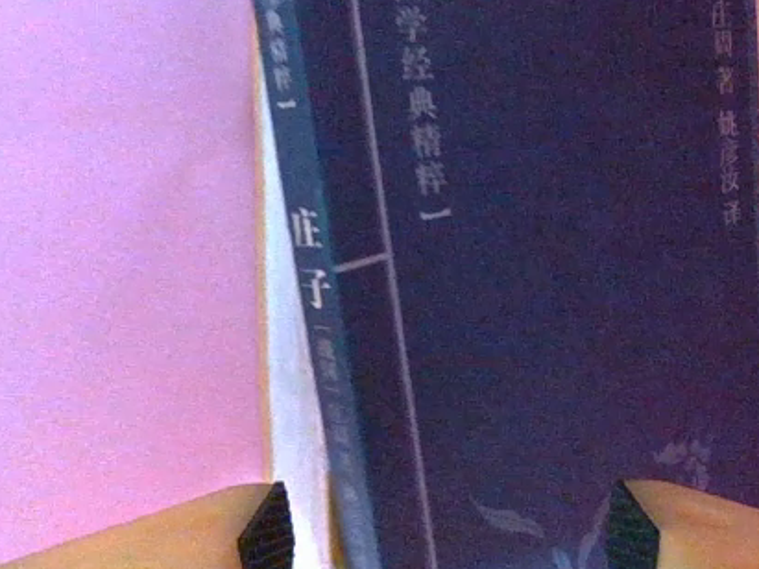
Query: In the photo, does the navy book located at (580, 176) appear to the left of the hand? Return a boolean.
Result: false
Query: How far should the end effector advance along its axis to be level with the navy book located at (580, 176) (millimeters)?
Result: 37 millimeters
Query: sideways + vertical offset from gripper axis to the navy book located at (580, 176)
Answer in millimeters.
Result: 20 millimeters to the right / 33 millimeters up
